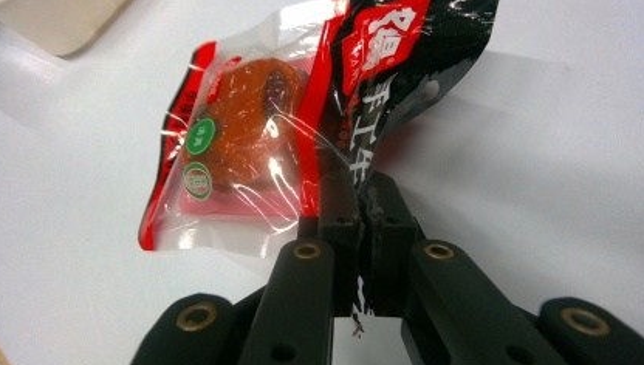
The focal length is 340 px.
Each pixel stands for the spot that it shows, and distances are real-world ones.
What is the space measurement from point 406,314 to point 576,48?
0.442ft

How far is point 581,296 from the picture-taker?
0.335 ft

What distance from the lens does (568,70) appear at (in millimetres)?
134

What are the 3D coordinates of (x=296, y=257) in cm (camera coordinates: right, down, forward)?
(-0.5, 1.6, 7.0)

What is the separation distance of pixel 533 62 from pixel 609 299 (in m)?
0.094

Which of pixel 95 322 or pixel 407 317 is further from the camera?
pixel 95 322

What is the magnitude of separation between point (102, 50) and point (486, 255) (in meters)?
0.280

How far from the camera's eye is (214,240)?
134mm

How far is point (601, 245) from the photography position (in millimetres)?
106

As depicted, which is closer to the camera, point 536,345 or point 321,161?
point 536,345

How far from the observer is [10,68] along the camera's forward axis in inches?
10.70

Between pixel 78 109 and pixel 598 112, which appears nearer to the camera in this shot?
pixel 598 112

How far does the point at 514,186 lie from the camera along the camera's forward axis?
0.397 ft

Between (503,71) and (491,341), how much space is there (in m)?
0.128

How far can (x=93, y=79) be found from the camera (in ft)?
0.754

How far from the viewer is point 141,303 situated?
0.144 metres

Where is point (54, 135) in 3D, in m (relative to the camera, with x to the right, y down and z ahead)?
(-0.172, -0.030, 0.214)

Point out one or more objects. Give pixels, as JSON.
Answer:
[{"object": "snack packet", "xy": [248, 153]}]
